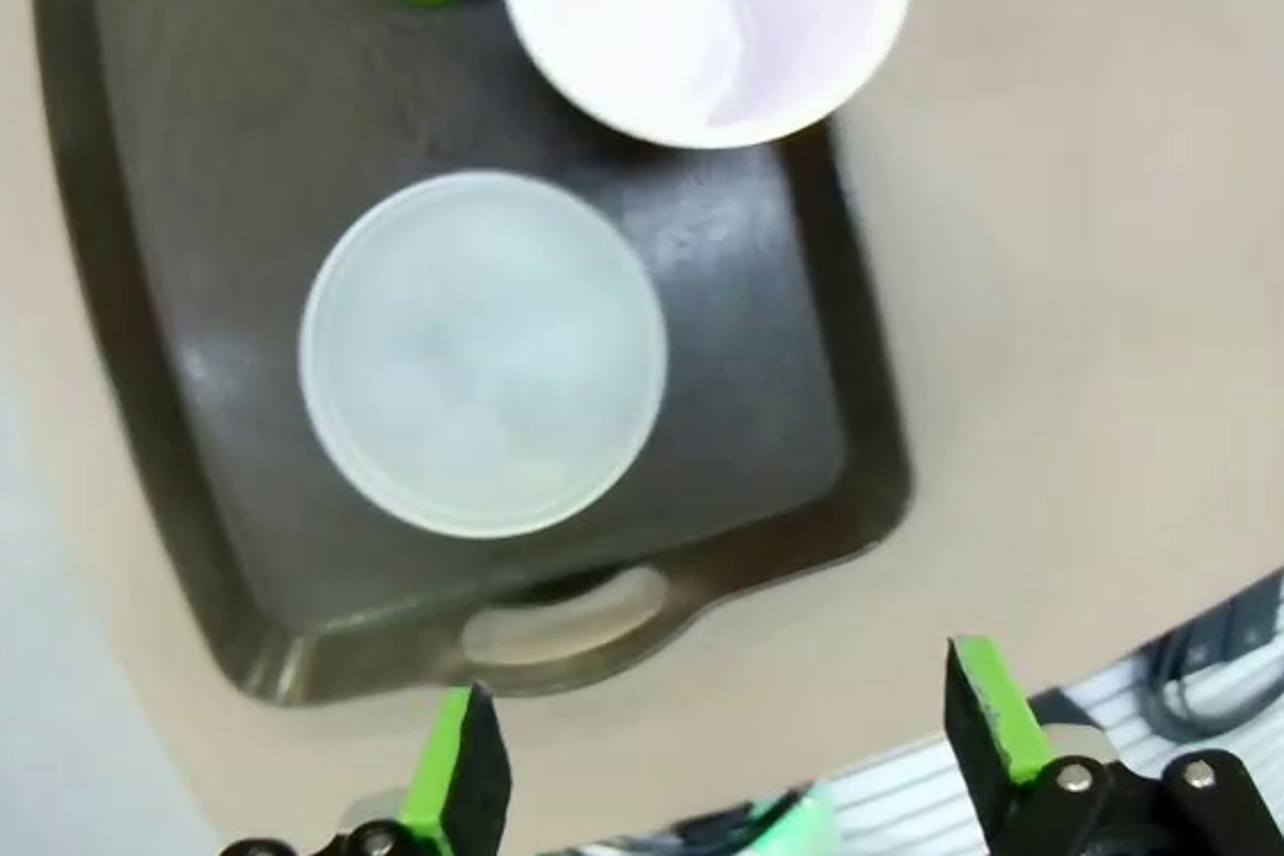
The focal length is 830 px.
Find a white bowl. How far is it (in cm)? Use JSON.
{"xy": [484, 333], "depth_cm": 29.2}
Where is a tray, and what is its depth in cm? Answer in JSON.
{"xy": [246, 85], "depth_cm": 26.2}
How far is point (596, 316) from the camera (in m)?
0.298
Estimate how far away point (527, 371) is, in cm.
29.7
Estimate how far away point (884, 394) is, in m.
0.313
